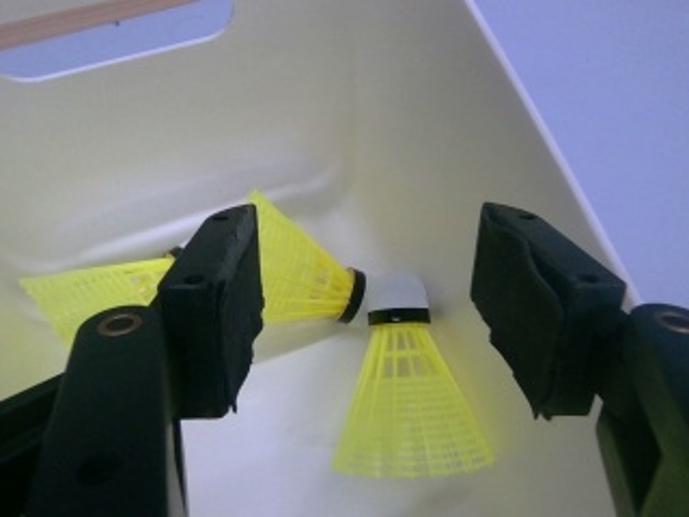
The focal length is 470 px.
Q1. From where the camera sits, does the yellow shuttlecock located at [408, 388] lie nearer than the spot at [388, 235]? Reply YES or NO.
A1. YES

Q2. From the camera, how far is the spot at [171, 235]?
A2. 24 centimetres

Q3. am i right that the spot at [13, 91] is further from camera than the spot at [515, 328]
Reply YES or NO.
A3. YES

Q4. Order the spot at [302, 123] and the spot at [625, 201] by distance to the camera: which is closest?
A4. The spot at [302, 123]

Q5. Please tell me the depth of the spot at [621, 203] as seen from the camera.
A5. 28 centimetres

